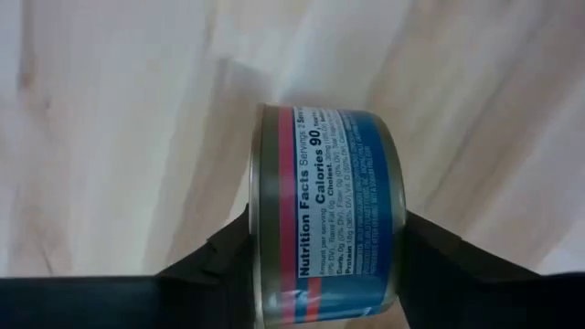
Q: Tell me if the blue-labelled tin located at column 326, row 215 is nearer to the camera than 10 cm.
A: yes
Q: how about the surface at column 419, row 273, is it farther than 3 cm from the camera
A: yes
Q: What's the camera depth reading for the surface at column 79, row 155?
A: around 16.5 cm
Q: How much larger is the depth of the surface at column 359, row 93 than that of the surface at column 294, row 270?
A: around 6.5 cm
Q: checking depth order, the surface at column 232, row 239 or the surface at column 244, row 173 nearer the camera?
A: the surface at column 232, row 239
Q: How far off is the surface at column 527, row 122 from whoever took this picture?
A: around 14.1 cm
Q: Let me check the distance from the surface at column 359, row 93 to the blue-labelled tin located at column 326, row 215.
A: around 8.3 cm
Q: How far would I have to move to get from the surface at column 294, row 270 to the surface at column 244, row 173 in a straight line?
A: around 9.1 cm
